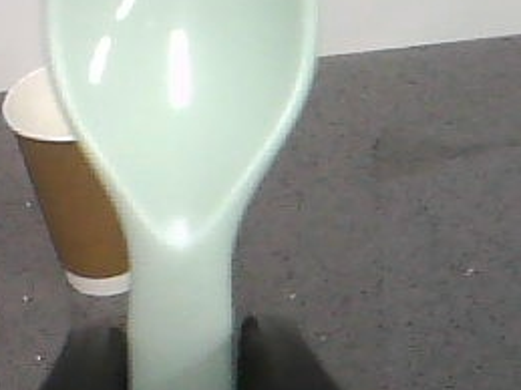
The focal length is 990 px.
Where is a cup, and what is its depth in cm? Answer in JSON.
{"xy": [85, 232], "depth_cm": 58.4}
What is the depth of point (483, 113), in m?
0.736
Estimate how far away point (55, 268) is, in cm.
64.6
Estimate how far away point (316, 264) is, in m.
0.622
